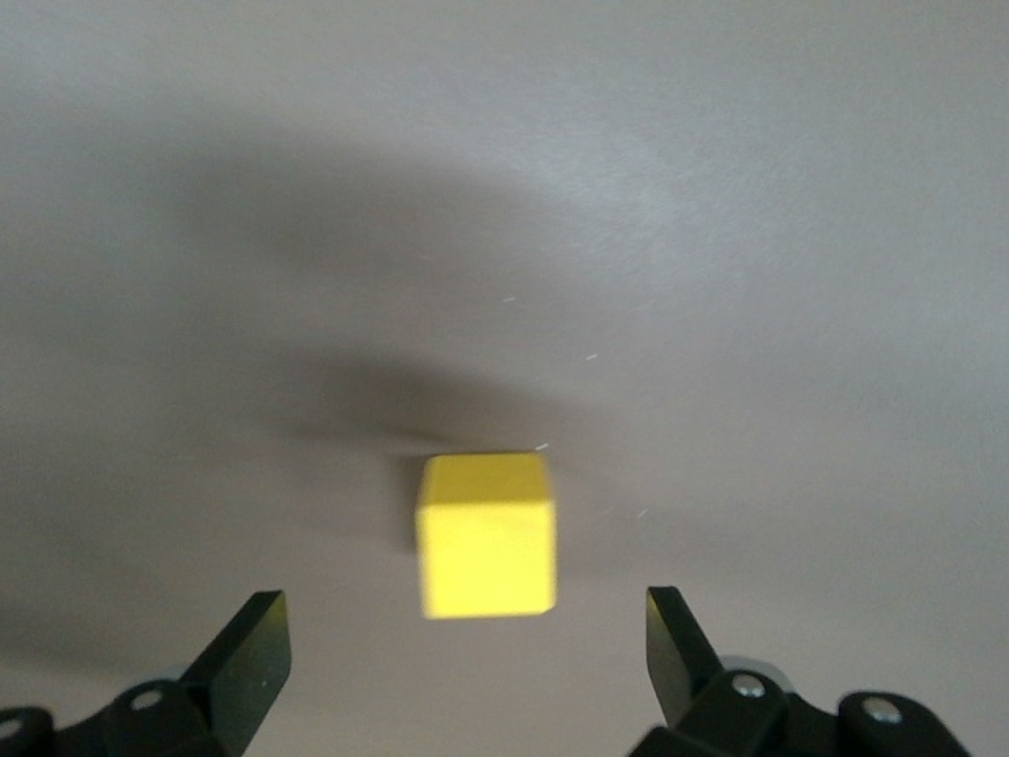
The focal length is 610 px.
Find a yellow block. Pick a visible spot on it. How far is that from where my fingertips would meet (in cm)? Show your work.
Where the fingertips would meet: pixel (468, 603), depth ≈ 16.4 cm
Yellow block: pixel (484, 508), depth ≈ 23.4 cm
Ahead = object depth − fingertip depth = 23.4 − 16.4 = 7.0 cm
Right of the fingertips ≈ 0.2 cm
Down from the fingertips ≈ -1.1 cm
Distance = √(ahead² + right² + down²) = √(7.0² + 0.2² + (-1.1)²) = 7.1 cm
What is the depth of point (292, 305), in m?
0.26
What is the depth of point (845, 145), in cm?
24.5
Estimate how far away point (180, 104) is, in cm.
23.4
